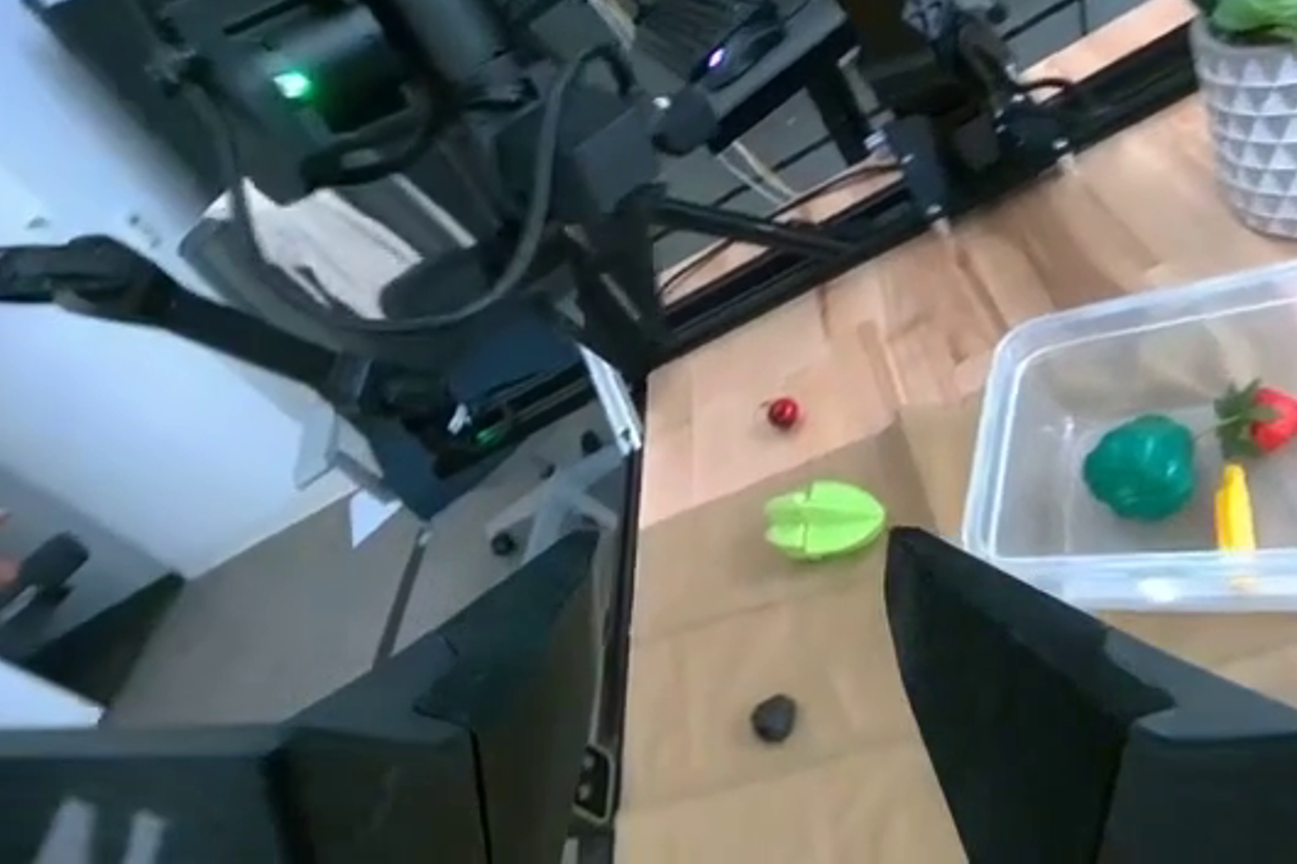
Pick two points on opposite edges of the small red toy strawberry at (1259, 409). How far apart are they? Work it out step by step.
Physical size ≈ 3.4 cm
Edges: (1252, 382), (1272, 451)
Size in pixels = √((1272 - 1252)² + (451 - 382)²) = 72 px
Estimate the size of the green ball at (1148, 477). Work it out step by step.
Physical size ≈ 4.7 cm
Edges: (1123, 427), (1167, 515)
Size in pixels = √((1167 - 1123)² + (515 - 427)²) = 98 px
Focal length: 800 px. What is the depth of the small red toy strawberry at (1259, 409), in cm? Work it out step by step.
Depth = focal length · physical size / size in pixels = 800 · 3.4 / 72 = 37.8 cm
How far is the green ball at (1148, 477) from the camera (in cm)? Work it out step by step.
Depth = focal length · physical size / size in pixels = 800 · 4.7 / 98 = 38.4 cm
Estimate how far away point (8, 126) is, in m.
2.447
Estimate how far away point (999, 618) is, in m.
0.076
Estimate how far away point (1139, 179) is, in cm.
58.7
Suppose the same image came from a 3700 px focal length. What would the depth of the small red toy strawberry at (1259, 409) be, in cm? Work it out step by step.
Depth = focal length · physical size / size in pixels = 3700 · 3.4 / 72 = 174.7 cm
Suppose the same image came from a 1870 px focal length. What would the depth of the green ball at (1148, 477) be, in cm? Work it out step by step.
Depth = focal length · physical size / size in pixels = 1870 · 4.7 / 98 = 89.7 cm
